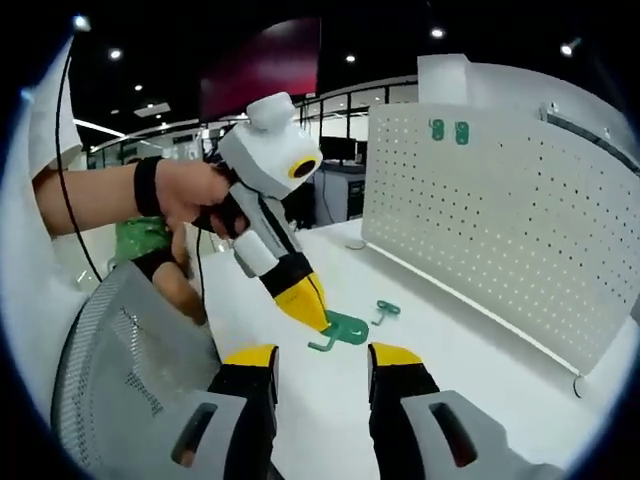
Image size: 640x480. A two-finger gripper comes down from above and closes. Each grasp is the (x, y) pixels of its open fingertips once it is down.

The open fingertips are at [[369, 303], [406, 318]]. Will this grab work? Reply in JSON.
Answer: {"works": true}

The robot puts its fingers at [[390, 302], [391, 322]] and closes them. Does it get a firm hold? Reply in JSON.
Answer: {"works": true}

